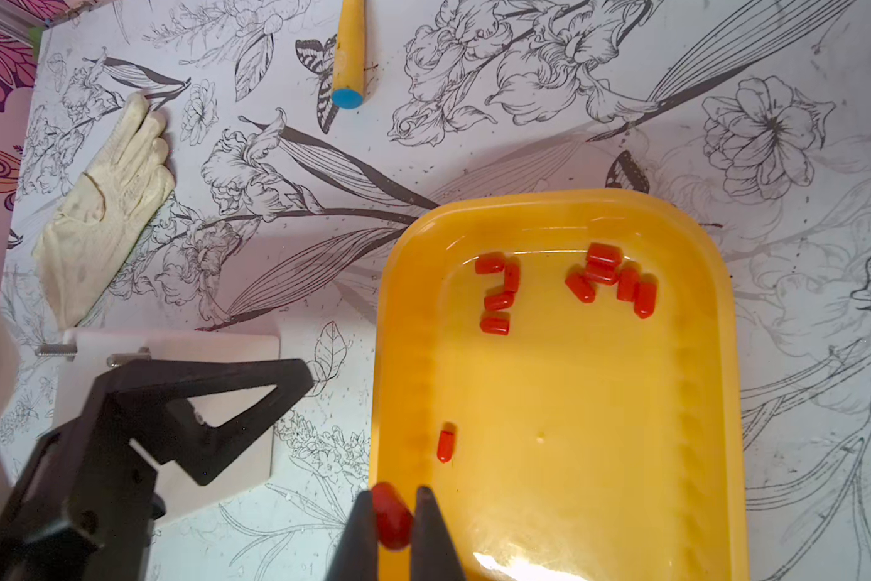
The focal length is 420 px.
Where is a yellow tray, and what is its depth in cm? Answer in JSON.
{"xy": [717, 360], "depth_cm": 17.7}
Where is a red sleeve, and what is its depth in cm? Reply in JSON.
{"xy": [391, 518], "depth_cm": 8.5}
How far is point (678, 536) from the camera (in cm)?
21.9
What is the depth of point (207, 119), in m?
0.432
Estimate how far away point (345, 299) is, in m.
0.334
